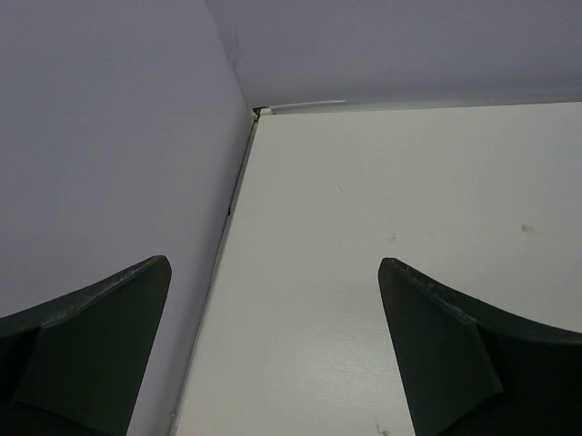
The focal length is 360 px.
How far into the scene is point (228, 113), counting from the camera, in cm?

Approximately 72.2 cm.

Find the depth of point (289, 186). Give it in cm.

About 67.0 cm from the camera.

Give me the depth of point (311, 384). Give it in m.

That's 0.494 m.

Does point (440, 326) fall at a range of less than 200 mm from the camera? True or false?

true

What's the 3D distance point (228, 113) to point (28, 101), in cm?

approx 42.9 cm

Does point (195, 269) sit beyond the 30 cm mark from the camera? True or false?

true

